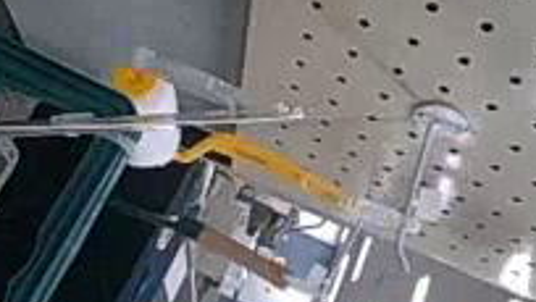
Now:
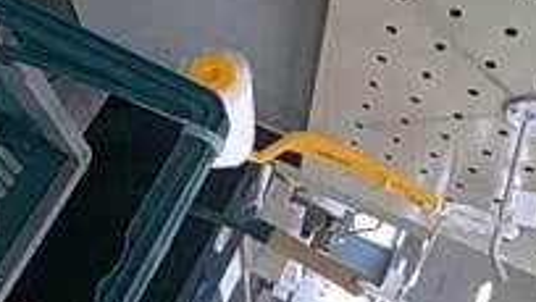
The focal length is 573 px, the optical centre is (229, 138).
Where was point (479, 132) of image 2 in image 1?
[392, 133]
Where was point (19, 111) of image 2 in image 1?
out of view
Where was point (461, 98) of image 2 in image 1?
[373, 102]
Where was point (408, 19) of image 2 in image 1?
[322, 27]
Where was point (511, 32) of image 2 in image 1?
[413, 42]
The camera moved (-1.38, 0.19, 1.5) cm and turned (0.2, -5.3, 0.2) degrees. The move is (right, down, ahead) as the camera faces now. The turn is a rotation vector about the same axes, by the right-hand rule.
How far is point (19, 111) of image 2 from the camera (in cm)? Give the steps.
In image 1: out of view, so can't triangulate
Estimated depth: about 32.3 cm
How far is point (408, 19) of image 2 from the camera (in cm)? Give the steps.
In image 1: (322, 27)
Lens distortion: small
With the camera's turn undone = (322, 27) rotated by (-0.2, 5.3, -0.2) degrees = (377, 26)
Parallax in x = 377 - 408 = -31 px
Pixels from centre = 377 - 229 = 148 px
Depth = (focal length * move right - pixels from centre * move ahead) / parallax = (573 * (-1.38) - 148 * 1.5) / (-31) = (-790.74 - 222) / (-31) = -1012.74 / (-31) = 32.7 cm
